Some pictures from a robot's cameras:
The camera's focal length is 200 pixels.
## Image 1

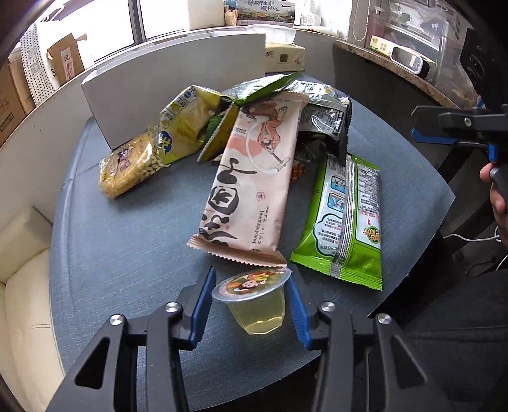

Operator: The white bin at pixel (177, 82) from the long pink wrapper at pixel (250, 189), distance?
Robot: I'd say 8.5 inches.
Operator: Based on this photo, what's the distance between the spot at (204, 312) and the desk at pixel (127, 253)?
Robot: roughly 4.2 inches
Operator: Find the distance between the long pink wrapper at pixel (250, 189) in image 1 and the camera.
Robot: I'd estimate 5.4 inches.
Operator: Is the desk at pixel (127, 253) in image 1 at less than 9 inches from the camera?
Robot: yes
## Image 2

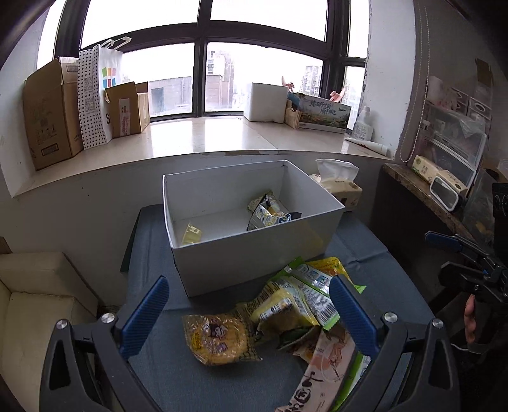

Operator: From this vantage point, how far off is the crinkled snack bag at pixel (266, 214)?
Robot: Around 13.2 inches.
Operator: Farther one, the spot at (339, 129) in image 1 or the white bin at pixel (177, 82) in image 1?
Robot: The white bin at pixel (177, 82) in image 1, by depth.
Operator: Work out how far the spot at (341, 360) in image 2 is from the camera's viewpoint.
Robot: The spot at (341, 360) in image 2 sits about 7.2 inches away.
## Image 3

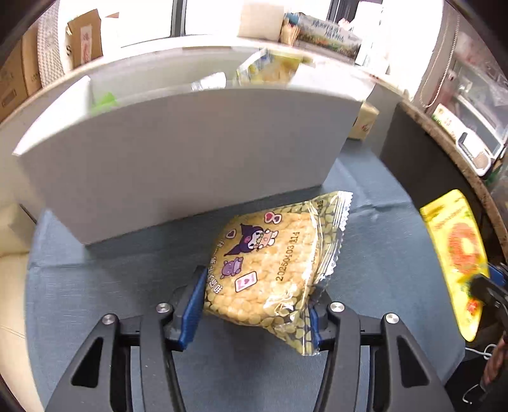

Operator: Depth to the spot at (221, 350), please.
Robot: Depth: 4.7 inches.
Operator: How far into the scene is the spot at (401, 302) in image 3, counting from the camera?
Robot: About 6.0 inches.
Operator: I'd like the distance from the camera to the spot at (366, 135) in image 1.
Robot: Somewhere near 9.4 inches.
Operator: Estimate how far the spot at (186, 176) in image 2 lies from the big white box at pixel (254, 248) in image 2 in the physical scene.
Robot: roughly 8.4 inches
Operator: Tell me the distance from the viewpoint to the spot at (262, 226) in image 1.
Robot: That's 5.0 inches.
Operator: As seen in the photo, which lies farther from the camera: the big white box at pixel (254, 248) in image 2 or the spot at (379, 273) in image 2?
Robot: The spot at (379, 273) in image 2, it's more distant.
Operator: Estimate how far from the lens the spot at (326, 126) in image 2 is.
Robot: Around 31.3 inches.
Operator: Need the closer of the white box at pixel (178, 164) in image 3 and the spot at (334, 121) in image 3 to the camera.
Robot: The white box at pixel (178, 164) in image 3 is nearer the lens.
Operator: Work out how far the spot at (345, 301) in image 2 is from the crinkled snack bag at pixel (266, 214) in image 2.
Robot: ~10.1 inches
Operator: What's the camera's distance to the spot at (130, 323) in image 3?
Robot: 2.7 inches, roughly.
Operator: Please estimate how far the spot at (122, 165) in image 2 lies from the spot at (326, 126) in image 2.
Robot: They're about 33.3 inches apart.
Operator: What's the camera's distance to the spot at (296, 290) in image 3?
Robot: 3.0 inches.
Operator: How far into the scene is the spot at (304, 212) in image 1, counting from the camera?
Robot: The depth is 6.5 inches.
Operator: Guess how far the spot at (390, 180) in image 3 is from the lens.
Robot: 10.8 inches or so.
